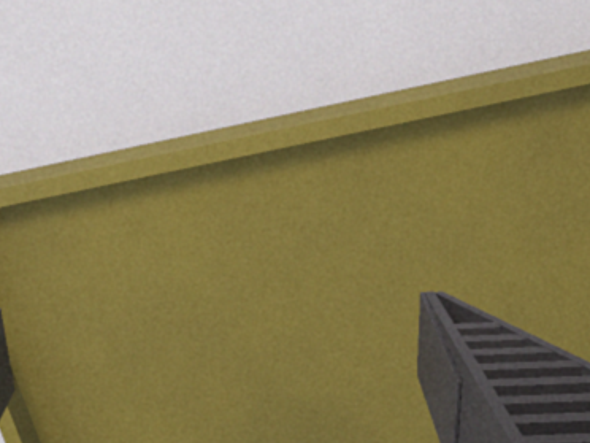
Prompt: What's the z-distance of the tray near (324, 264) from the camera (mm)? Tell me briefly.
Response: Seen from the camera, the tray near (324, 264) lies at a depth of 279 millimeters.

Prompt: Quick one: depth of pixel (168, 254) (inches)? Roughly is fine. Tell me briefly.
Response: Seen from the camera, pixel (168, 254) lies at a depth of 11 inches.

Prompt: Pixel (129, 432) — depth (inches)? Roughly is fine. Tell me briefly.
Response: Along the camera's viewing axis, pixel (129, 432) is 12 inches out.

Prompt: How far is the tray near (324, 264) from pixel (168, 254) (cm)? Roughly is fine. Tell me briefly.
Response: A string stretched from the tray near (324, 264) to pixel (168, 254) would measure 5 centimeters.

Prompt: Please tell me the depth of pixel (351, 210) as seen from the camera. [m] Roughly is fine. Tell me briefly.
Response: Looking through the camera, pixel (351, 210) is about 0.27 meters away.

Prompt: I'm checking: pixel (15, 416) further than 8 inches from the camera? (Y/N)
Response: Y.

